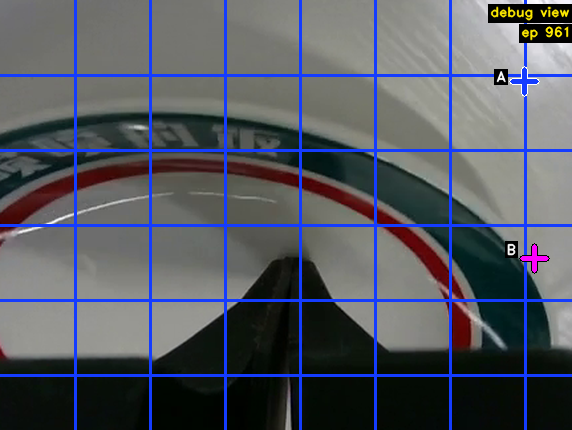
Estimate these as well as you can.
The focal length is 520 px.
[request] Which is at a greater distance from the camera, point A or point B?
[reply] point B
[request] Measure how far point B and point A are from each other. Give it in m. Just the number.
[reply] 0.058
